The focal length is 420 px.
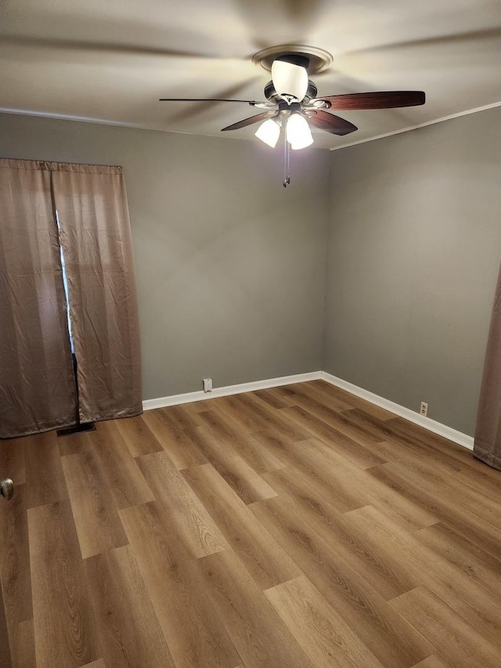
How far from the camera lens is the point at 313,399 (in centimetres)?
420

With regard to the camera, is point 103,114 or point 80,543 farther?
point 103,114

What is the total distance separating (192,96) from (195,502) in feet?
8.36

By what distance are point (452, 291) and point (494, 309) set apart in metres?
0.44

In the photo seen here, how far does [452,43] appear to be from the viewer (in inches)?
73.9

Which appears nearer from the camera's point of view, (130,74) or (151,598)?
(151,598)

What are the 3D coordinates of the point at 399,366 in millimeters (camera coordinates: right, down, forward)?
(1330, 293, 3760)

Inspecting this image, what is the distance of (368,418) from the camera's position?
148 inches

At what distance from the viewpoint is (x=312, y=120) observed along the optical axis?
232 centimetres

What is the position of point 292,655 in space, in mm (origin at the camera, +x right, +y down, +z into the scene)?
(161, 1240, 1625)

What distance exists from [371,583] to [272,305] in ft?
9.24

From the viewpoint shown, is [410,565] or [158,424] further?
[158,424]

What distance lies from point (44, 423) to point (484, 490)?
10.8ft

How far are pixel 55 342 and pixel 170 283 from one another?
108cm

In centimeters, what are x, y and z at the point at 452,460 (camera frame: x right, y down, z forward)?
(145, 91, 304)

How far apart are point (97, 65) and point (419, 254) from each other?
2.63 m

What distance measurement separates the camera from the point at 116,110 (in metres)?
2.97

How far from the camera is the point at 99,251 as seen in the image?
3408 millimetres

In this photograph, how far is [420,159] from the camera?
3350 mm

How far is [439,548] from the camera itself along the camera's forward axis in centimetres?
219

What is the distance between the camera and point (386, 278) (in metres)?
3.80

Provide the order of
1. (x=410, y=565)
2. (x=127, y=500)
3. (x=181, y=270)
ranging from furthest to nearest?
(x=181, y=270), (x=127, y=500), (x=410, y=565)

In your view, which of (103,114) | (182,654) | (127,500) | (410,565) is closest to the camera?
(182,654)
